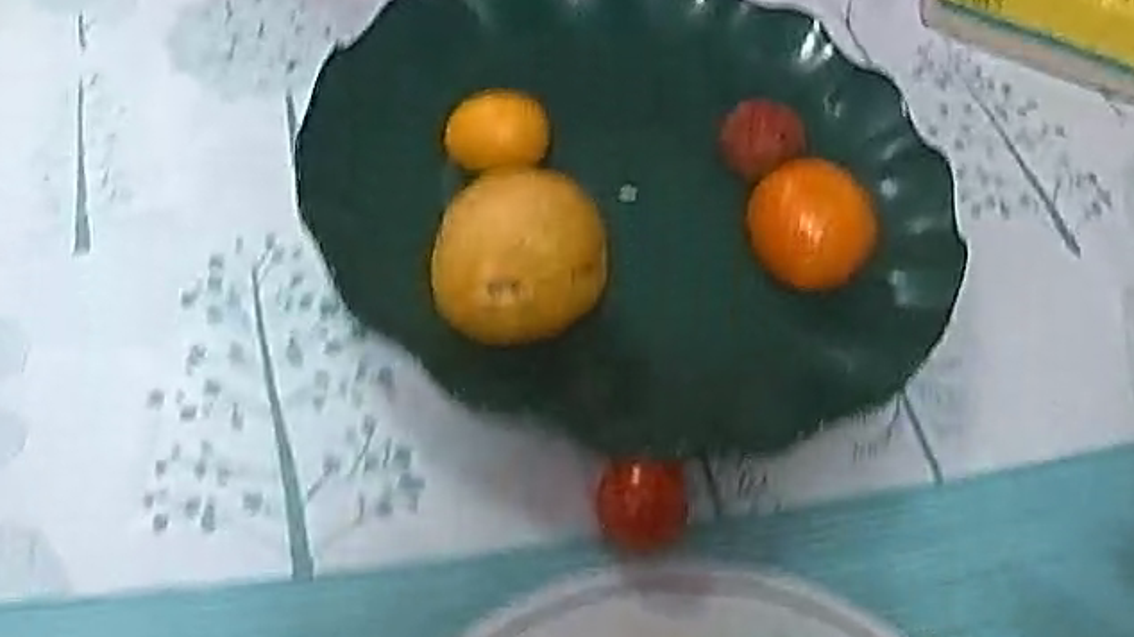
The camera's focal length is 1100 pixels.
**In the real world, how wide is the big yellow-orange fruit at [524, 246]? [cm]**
5.3cm

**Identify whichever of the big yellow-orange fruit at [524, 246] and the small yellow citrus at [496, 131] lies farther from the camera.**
The small yellow citrus

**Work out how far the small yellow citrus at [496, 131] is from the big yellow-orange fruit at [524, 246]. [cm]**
6.9cm

